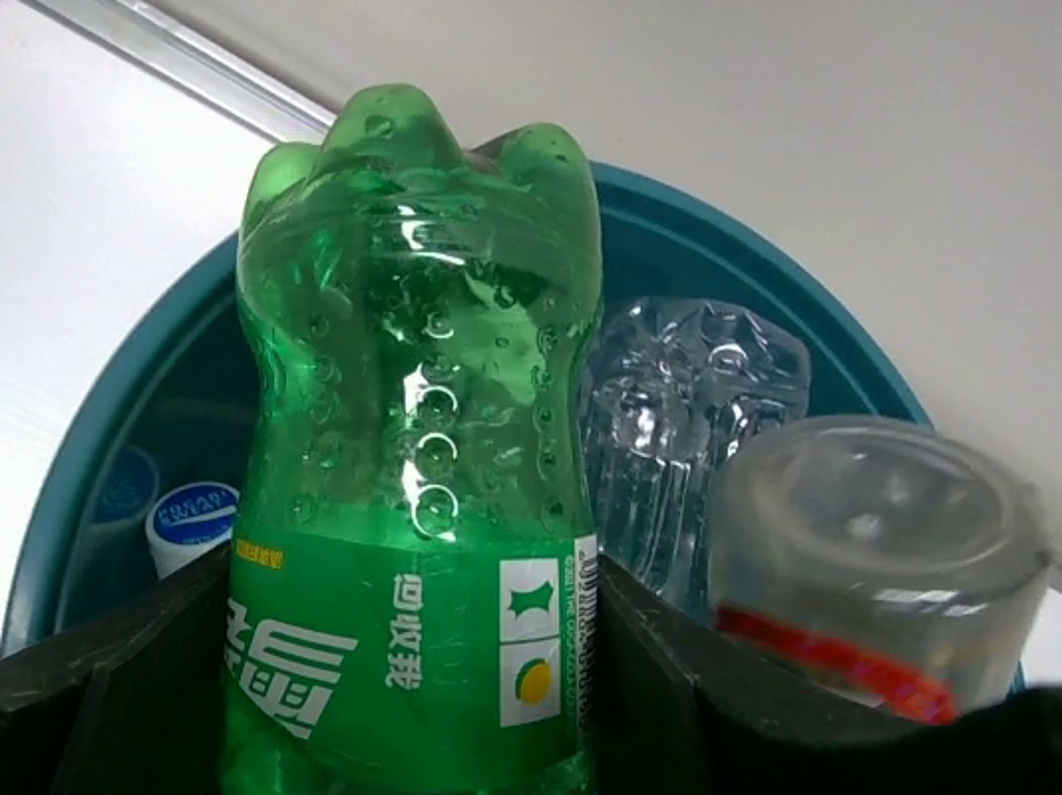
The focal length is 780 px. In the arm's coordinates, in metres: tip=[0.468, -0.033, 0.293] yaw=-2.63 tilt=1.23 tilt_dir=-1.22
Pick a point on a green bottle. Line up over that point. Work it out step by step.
Green bottle: at (408, 774)
Where the gripper would land: (413, 565)
Gap right in the image ≈ -0.012 m
Gap up in the image ≈ -0.036 m
Image right, in the arm's axes = (cos(yaw), sin(yaw)) = (cos(-2.63), sin(-2.63)) = (-0.872, -0.490)
Image up, in the arm's axes = (-sin(yaw), cos(yaw)) = (0.490, -0.872)
Move = gap right × image right + gap up × image up = -0.012 × (-0.872, -0.490) + (-0.036) × (0.490, -0.872) = (-0.007, 0.037) m
Target = tip + move = (0.468, -0.033) + (-0.007, 0.037) = (0.461, 0.004) m
Length of the move = √((-0.007)² + 0.037²) = 0.038 m
Lined up to begin with (within 0.02 m)? 0.038 ≥ 0.02, so no
